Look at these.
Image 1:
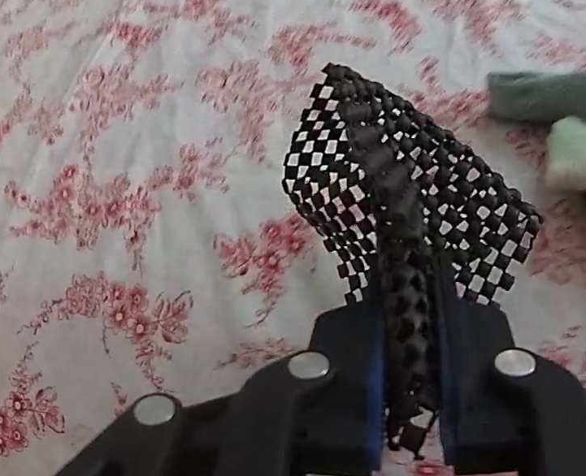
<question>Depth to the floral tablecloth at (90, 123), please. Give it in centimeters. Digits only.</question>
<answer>23.9</answer>
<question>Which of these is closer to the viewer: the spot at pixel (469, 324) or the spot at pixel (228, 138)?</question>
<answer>spot at pixel (469, 324)</answer>
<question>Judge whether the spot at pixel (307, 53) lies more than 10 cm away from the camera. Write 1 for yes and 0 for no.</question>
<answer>1</answer>
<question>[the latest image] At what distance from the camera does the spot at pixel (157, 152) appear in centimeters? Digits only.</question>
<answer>22.2</answer>
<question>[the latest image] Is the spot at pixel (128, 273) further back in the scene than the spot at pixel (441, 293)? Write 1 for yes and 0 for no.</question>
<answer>1</answer>
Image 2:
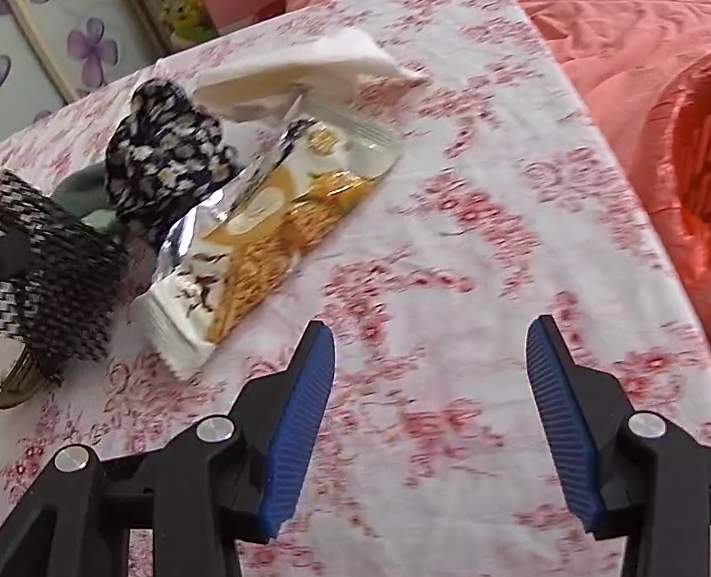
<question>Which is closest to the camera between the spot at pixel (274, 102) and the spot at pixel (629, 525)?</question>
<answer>spot at pixel (629, 525)</answer>
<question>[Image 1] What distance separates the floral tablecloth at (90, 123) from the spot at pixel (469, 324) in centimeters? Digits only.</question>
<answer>21.7</answer>
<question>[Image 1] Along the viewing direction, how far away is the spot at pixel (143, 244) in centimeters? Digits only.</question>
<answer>19.4</answer>
